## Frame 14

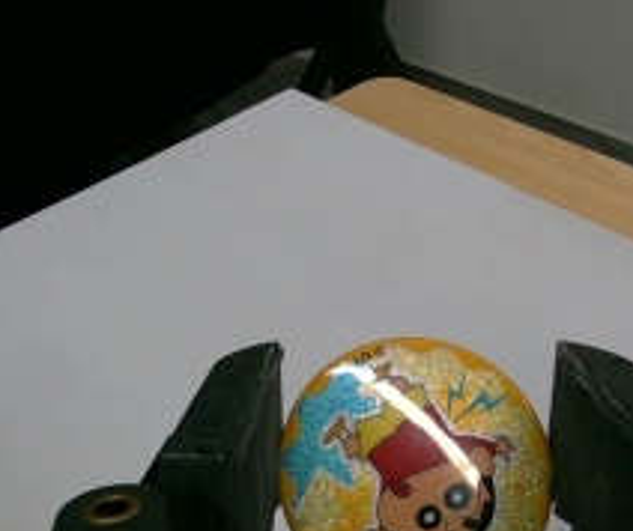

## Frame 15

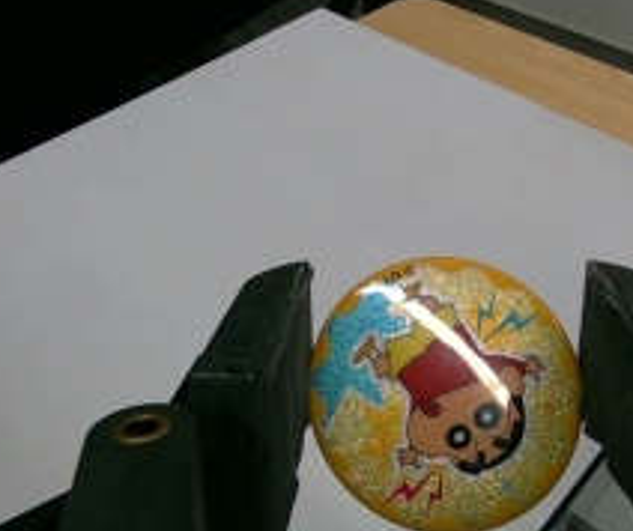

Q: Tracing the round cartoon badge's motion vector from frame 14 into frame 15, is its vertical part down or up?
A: up
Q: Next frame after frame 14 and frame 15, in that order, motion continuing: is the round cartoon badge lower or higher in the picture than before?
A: higher
